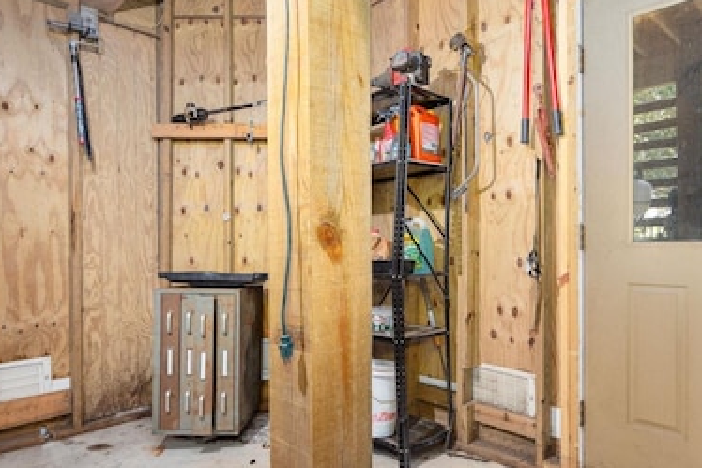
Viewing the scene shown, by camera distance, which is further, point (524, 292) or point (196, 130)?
point (196, 130)

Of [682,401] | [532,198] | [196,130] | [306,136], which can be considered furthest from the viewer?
[196,130]

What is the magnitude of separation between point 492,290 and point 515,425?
66cm

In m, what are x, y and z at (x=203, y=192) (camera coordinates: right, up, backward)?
(-0.92, 0.26, -3.29)

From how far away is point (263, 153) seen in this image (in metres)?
3.29

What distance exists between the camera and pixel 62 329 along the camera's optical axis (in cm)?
293

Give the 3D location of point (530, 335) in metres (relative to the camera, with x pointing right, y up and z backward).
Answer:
(0.86, -0.48, -2.29)

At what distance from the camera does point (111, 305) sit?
3078mm

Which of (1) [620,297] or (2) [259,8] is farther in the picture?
(2) [259,8]

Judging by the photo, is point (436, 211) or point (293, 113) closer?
point (293, 113)

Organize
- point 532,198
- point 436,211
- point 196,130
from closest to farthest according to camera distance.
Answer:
point 532,198
point 436,211
point 196,130

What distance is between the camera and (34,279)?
2.86 metres

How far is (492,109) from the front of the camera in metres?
2.49

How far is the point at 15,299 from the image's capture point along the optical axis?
2.80 metres

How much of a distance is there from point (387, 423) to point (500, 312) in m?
0.77

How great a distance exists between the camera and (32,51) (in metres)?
2.89

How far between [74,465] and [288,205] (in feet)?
6.65

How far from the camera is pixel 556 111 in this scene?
2091mm

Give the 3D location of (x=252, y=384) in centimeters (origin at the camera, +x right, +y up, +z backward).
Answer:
(-55, -86, -290)

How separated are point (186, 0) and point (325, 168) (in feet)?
8.79

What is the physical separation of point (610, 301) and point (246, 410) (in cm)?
193

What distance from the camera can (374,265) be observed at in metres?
2.48

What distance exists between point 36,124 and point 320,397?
8.28 ft
